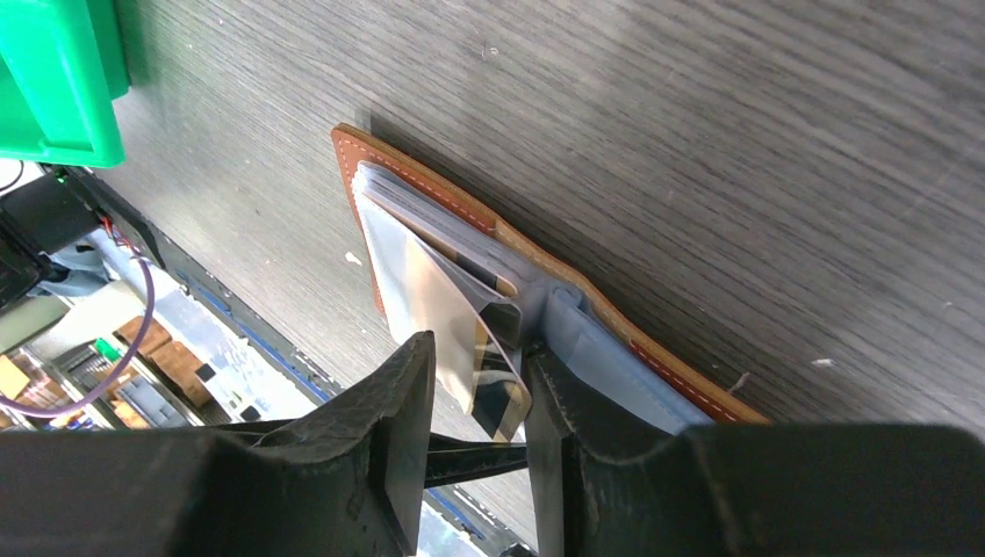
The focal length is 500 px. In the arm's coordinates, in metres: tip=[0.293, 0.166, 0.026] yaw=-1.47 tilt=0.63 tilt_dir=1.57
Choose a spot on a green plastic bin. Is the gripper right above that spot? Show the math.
Green plastic bin: pixel (63, 66)
Going straight down, the gripper lands at: (476, 345)
Offset right in the image: about -0.171 m
Offset up in the image: about 0.046 m
Image right, in the arm's axes = (cos(yaw), sin(yaw)) = (cos(-1.47), sin(-1.47)) = (0.101, -0.995)
Image up, in the arm's axes = (-sin(yaw), cos(yaw)) = (0.995, 0.101)
Move = offset right * image right + offset up * image up = -0.171 * (0.101, -0.995) + 0.046 * (0.995, 0.101) = (0.028, 0.175) m
Target = tip + move = (0.293, 0.166) + (0.028, 0.175) = (0.321, 0.341) m
Length of the move = sqrt(0.028^2 + 0.175^2) = 0.177 m
Lined up (within 0.02 m)? 0.177 >= 0.02, so no
